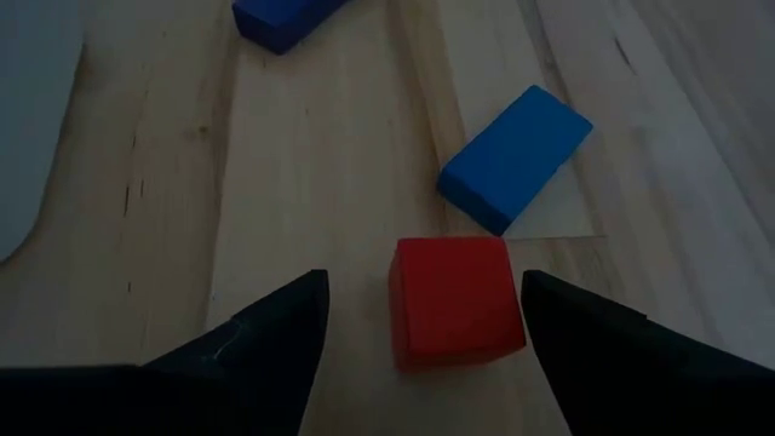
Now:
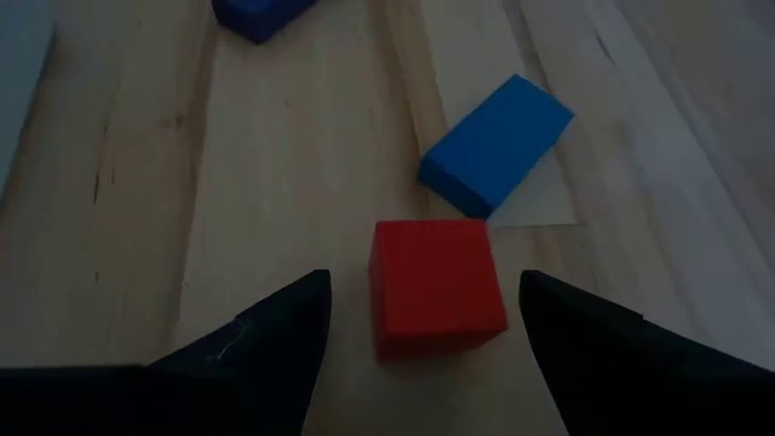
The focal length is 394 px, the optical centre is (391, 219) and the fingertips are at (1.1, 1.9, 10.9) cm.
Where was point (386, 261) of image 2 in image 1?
[409, 278]
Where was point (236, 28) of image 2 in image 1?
[258, 39]
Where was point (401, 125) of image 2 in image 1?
[420, 136]
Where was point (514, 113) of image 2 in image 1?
[532, 125]
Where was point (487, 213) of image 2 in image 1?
[504, 226]
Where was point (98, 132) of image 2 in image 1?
[128, 144]
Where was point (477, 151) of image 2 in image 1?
[496, 164]
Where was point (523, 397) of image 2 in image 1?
[537, 411]
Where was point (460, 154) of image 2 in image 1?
[478, 167]
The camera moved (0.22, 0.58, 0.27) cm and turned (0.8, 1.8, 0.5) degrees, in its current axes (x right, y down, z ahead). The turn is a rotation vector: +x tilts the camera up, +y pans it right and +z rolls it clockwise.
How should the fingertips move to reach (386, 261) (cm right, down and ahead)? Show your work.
Match in image 1: (409, 278)
Lens distortion: small
Corrected for the turn = (409, 278) rotated by (-0.8, -1.8, -0.5) degrees = (397, 283)
Parallax in y = 283 − 261 = 22 px
Pixels from centre = 283 − 219 = 64 px
Depth = (focal length × move down − pixels from centre × move ahead) / parallax = (394 × 0.58 − 64 × 0.27) / 22 = (228.52 − 17.28) / 22 = 211.24 / 22 = 9.6 cm
Right of the camera = (x − centre x) × depth / focal length = (386 − 391) × 9.6 / 394 = -0.1 cm
Down from the camera = (y − centre y) × depth / focal length = (261 − 219) × 9.6 / 394 = 1.0 cm
From the fingertips = (right, down, depth) − fingertips = (-0.1, 1.0, 9.6) − (1.1, 1.9, 10.9) = (-1.2, -0.9, -1.3) cm
Between the fingers? maybe
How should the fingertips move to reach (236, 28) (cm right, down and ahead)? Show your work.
Match in image 1: (258, 39)
Lens distortion: small
Corrected for the turn = (258, 39) rotated by (-0.8, -1.8, -0.5) degrees = (243, 45)
Parallax in y = 45 − 28 = 17 px
Pixels from centre = 45 − 219 = -174 px
Depth = (focal length × move down − pixels from centre × move ahead) / parallax = (394 × 0.58 − (-174) × 0.27) / 17 = (228.52 − (-46.98)) / 17 = 275.5 / 17 = 16.2 cm
Right of the camera = (x − centre x) × depth / focal length = (236 − 391) × 16.2 / 394 = -6.4 cm
Down from the camera = (y − centre y) × depth / focal length = (28 − 219) × 16.2 / 394 = -7.9 cm
From the fingertips = (right, down, depth) − fingertips = (-6.4, -7.9, 16.2) − (1.1, 1.9, 10.9) = (-7.5, -9.8, 5.3) cm
Between the fingers? no
